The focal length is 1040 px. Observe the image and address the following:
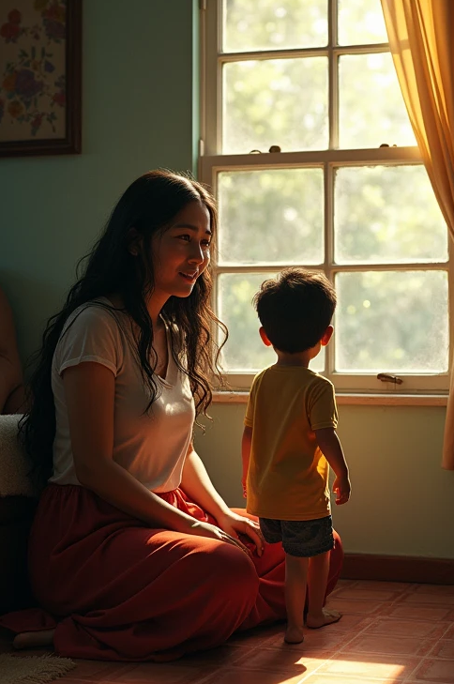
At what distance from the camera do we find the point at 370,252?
360 centimetres

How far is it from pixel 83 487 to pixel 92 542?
17 cm

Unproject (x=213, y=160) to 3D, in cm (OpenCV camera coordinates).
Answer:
(-5, -65, 373)

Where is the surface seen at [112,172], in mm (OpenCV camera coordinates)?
(-423, -625, 3818)

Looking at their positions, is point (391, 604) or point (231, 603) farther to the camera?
point (391, 604)

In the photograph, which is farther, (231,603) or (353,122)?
(353,122)

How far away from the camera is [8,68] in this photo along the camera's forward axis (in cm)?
392

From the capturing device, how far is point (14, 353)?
3733 mm

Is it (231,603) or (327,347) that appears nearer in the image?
(231,603)

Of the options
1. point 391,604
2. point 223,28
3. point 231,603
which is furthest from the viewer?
point 223,28

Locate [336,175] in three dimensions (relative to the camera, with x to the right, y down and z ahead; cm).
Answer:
(38, -58, 364)

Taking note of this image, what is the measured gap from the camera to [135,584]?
2466mm

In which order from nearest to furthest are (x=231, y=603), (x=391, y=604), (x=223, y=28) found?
(x=231, y=603), (x=391, y=604), (x=223, y=28)

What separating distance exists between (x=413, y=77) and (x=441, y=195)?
1.36 ft

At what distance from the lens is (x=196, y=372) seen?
2.97 metres

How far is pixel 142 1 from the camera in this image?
3.77 m

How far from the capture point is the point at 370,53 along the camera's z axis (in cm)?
359

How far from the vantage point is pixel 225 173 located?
3.76m

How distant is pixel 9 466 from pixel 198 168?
1.47 metres

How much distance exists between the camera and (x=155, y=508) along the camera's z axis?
261 centimetres

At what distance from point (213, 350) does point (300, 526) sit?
3.74 feet

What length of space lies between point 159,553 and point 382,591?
3.69ft

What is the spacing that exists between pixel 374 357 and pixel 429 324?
22 cm
